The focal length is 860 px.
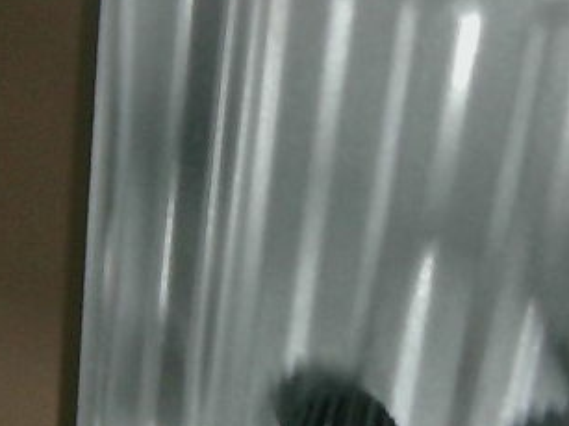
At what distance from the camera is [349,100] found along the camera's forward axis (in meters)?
0.14

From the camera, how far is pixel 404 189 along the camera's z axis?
14.2 cm

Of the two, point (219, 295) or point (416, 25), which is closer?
point (416, 25)

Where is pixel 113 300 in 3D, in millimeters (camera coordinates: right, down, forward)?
(-29, 15, 153)

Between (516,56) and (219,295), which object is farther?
(219,295)

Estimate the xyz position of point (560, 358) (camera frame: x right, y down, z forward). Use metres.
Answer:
(0.047, 0.025, 0.147)

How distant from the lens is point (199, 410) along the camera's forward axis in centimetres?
16.3

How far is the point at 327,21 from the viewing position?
5.29 inches

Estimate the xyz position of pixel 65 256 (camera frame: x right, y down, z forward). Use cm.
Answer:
(-3.9, 0.8, 15.9)

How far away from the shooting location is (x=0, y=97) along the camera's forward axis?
0.495 feet

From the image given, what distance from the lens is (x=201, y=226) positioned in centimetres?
15.0

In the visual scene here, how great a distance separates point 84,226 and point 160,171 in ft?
0.07

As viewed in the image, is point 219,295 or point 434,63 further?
point 219,295

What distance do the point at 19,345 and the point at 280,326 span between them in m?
0.05

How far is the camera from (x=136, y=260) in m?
0.15

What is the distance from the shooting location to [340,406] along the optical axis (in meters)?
0.15

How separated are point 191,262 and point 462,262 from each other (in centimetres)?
4.7

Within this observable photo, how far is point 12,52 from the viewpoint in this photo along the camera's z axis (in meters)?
0.15

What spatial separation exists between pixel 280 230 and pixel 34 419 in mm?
64

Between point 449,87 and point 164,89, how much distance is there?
0.05m
